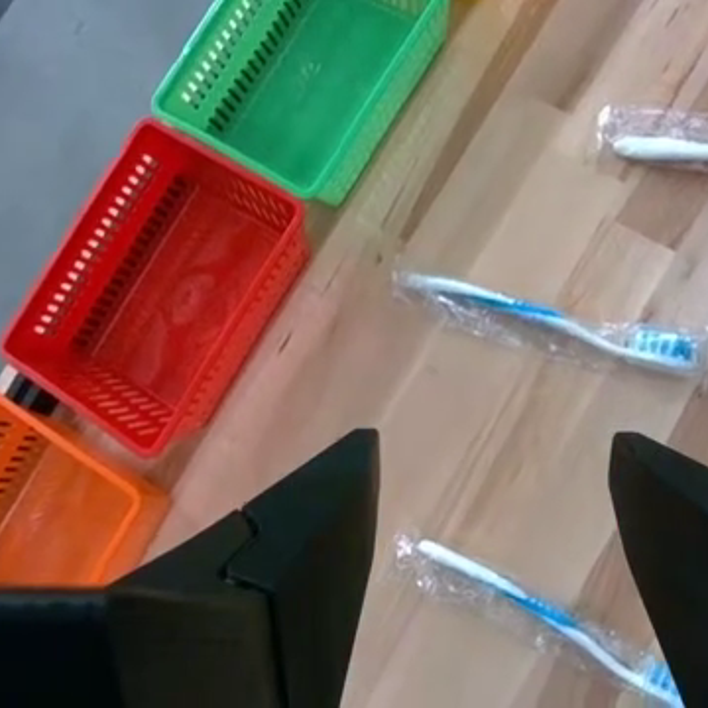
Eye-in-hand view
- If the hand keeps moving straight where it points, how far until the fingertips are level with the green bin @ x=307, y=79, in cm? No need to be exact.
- 33 centimeters more.
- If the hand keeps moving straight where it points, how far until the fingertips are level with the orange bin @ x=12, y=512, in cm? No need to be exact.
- 23 centimeters more.
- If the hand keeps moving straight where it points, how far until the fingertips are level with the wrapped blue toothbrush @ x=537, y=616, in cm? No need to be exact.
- 17 centimeters more.
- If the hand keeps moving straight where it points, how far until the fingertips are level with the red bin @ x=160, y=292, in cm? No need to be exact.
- 28 centimeters more.
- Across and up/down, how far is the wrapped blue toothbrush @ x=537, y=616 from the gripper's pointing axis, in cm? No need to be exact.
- You'd move 4 centimeters right and 18 centimeters down.
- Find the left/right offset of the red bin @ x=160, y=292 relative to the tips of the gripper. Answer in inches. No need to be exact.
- 7 inches left, roughly.
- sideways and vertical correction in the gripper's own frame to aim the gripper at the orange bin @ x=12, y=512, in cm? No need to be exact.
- Go 27 centimeters left and 16 centimeters down.
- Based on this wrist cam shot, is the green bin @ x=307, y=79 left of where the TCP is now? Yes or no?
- Yes
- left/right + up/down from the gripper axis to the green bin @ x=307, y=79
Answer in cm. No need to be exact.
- Shift 9 centimeters left and 8 centimeters up.
